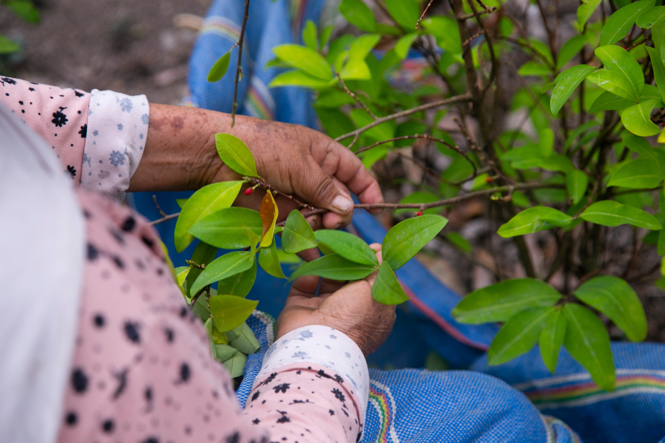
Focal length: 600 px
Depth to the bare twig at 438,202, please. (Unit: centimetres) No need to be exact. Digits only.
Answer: 52
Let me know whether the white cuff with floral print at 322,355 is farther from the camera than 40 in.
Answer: No.
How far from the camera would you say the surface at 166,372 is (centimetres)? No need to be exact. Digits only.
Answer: 33
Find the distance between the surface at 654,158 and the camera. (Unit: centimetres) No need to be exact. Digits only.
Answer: 48
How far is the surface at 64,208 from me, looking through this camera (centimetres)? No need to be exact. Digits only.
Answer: 32
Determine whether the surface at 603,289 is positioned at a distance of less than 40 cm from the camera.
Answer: No.
